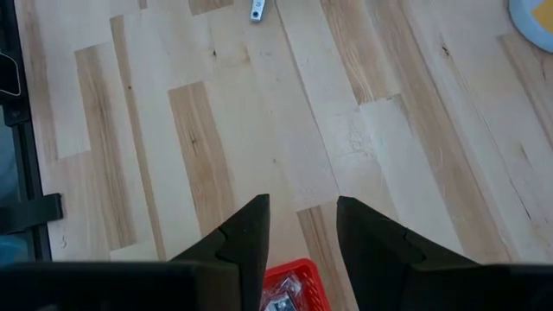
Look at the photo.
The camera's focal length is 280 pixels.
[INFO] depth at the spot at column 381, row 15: 28.9 cm
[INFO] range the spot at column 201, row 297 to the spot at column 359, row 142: 24.7 cm
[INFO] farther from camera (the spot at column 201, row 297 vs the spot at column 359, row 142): the spot at column 359, row 142
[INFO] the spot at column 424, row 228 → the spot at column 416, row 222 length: 0.9 cm
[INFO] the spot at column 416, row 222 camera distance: 25.2 cm
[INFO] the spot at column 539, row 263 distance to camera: 24.1 cm
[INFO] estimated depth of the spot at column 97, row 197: 26.8 cm
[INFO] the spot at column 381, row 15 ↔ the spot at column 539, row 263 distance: 27.1 cm
